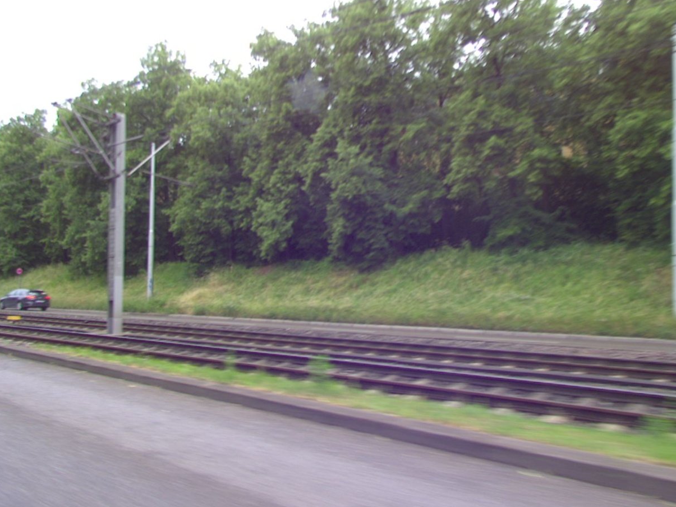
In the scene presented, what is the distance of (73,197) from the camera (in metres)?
46.5

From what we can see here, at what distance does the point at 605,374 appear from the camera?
9.93 m

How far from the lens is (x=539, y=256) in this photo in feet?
83.2

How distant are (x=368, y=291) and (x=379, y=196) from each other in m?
4.89

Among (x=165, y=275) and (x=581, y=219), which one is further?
(x=165, y=275)

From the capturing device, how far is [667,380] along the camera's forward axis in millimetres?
9163

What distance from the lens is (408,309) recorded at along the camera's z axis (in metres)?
24.4

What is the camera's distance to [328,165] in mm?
32135

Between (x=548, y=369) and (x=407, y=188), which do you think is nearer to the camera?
(x=548, y=369)

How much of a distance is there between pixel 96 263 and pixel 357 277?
23154mm

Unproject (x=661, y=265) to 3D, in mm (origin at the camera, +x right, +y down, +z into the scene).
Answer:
(12893, 463, 22021)

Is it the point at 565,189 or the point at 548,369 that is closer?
the point at 548,369

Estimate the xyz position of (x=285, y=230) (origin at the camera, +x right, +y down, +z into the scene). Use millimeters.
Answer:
(-2970, -1233, 31898)

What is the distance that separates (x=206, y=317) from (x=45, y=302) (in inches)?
538

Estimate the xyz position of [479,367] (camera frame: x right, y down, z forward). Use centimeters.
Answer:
(280, 217, 1088)

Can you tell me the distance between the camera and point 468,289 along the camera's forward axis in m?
24.9

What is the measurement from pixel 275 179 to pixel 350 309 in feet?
35.9

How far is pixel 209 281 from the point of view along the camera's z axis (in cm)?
3656

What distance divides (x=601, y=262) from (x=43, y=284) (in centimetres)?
4416

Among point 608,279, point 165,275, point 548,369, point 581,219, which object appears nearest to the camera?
point 548,369

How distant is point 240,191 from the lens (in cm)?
3638

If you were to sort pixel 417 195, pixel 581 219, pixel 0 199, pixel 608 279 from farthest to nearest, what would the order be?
pixel 0 199 → pixel 581 219 → pixel 417 195 → pixel 608 279

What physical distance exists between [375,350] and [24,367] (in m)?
7.07
